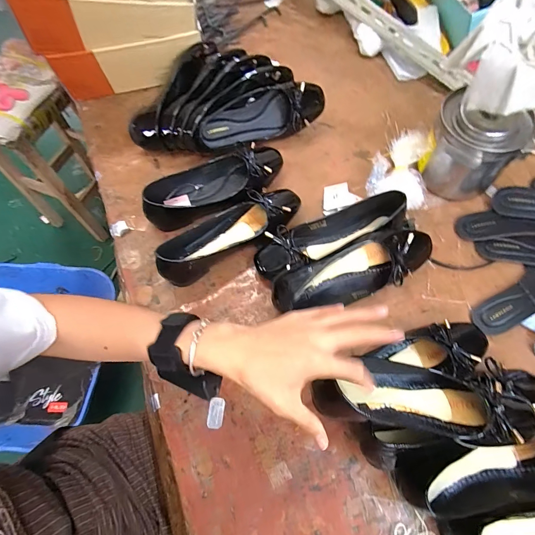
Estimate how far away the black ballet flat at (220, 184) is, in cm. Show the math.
Edges: (144, 213), (282, 161)
True size ≈ 24.8 cm
Size in pixels = √((282 - 144)² + (213 - 161)²) = 147 px
Focal length ≈ 310 px
Depth = focal length · true size / size in pixels = 310 · 24.8 / 147 = 52.3 cm
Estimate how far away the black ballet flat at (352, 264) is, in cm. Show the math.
Edges: (275, 309), (431, 240)
True size ≈ 24.5 cm
Size in pixels = √((431 - 275)² + (309 - 240)²) = 171 px
Depth = focal length · true size / size in pixels = 310 · 24.5 / 171 = 44.4 cm
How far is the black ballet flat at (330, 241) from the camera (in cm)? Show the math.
Edges: (255, 266), (406, 199)
True size ≈ 25.4 cm
Size in pixels = √((406 - 255)² + (266 - 199)²) = 165 px
Depth = focal length · true size / size in pixels = 310 · 25.4 / 165 = 47.7 cm
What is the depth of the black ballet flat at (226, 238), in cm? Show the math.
Edges: (160, 275), (294, 193)
True size ≈ 24.5 cm
Size in pixels = √((294 - 160)² + (275 - 193)²) = 157 px
Depth = focal length · true size / size in pixels = 310 · 24.5 / 157 = 48.4 cm
